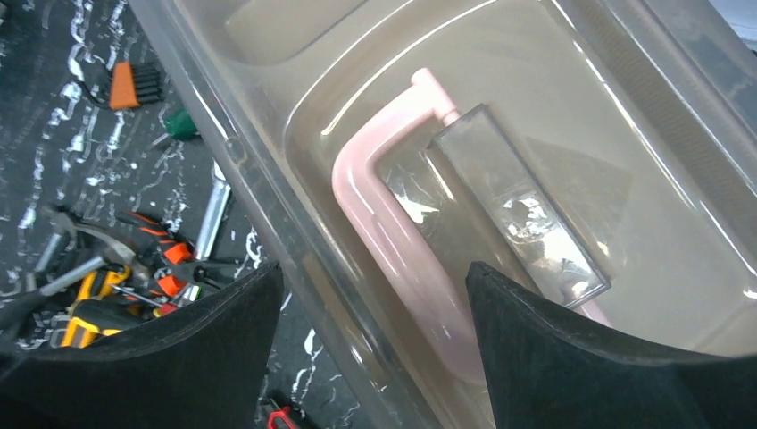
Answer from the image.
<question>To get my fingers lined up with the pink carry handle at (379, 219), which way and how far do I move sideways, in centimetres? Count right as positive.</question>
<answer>+0.2</answer>
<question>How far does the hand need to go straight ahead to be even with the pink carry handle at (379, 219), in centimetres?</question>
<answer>1.7</answer>
